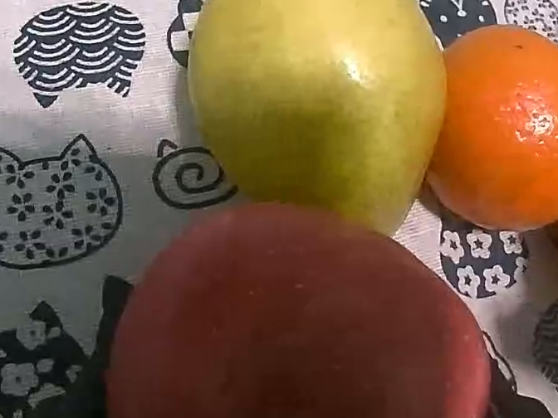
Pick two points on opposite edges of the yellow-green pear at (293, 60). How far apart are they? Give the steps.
True span ~ 6.2 cm
Opposite edges: (191, 35), (446, 99)
Span in the image = sqrt((446 - 191)**2 + (99 - 35)**2) = 263 px
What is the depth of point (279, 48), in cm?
9.9
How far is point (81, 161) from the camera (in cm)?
13.2
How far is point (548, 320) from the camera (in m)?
0.17
